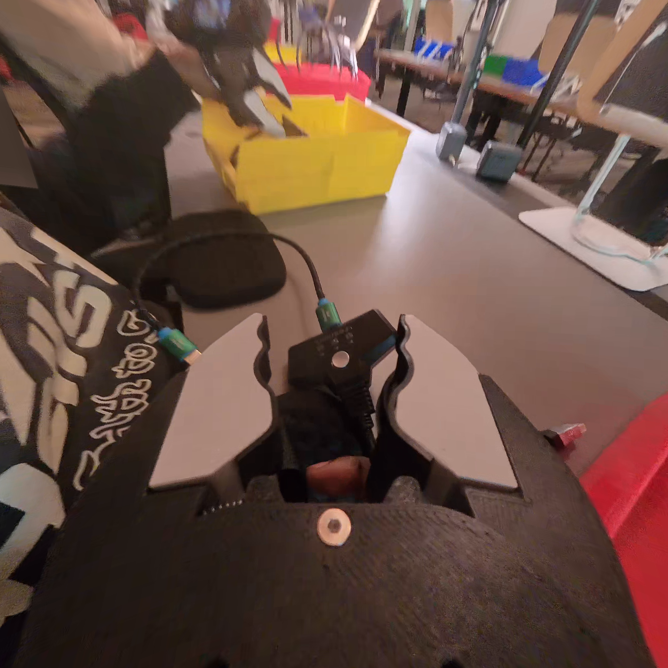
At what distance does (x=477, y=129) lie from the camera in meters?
2.362

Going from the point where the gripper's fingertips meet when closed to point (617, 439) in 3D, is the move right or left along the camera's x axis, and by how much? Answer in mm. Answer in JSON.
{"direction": "right", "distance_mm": 244}

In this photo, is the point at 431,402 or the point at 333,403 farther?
the point at 333,403

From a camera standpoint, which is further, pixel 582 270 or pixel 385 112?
pixel 385 112

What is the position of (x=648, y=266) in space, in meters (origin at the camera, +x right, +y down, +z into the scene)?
(0.494, -0.106, 0.440)

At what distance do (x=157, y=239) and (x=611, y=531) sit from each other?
0.467m

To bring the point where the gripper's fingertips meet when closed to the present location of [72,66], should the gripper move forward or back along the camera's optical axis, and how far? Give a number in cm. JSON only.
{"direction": "forward", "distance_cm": 22.7}

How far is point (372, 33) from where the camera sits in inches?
117.38

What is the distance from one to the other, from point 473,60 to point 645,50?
48.9cm

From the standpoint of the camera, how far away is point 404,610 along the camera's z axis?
0.134 feet

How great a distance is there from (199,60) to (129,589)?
51.7 centimetres

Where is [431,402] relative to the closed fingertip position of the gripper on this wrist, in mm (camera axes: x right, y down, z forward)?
(28, 28, -65)

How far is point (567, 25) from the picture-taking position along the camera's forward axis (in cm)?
139.4

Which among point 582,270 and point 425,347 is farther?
point 582,270

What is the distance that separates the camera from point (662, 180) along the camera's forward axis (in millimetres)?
1468

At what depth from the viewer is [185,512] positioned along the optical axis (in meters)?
0.055

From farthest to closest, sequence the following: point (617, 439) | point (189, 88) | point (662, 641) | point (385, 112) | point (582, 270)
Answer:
point (385, 112) → point (582, 270) → point (189, 88) → point (617, 439) → point (662, 641)

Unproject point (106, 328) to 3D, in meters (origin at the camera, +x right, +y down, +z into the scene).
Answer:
(-0.202, -0.005, 0.248)

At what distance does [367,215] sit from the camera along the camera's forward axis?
1.547ft

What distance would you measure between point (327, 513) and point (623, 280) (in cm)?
56.5

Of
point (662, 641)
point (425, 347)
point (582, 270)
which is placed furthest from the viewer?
point (582, 270)

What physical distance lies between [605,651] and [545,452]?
1.34 inches

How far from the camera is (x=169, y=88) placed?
37.7cm

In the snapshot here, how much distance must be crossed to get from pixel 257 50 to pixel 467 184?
454 millimetres

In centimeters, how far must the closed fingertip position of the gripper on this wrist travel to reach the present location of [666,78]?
56.6

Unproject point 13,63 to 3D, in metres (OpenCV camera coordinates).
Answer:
(-0.462, -0.390, 0.404)

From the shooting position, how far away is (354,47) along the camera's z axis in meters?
0.917
